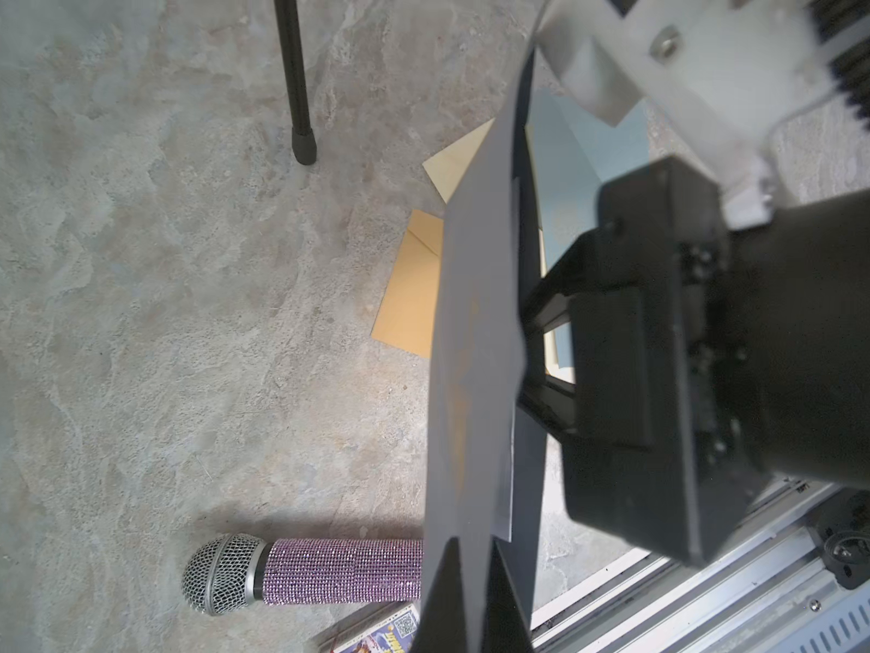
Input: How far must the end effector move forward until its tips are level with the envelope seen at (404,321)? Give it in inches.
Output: 8.5 inches
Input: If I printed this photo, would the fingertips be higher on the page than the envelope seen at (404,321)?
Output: no
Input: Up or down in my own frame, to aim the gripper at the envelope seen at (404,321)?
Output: down
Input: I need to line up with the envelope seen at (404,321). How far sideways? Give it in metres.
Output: left by 0.059 metres
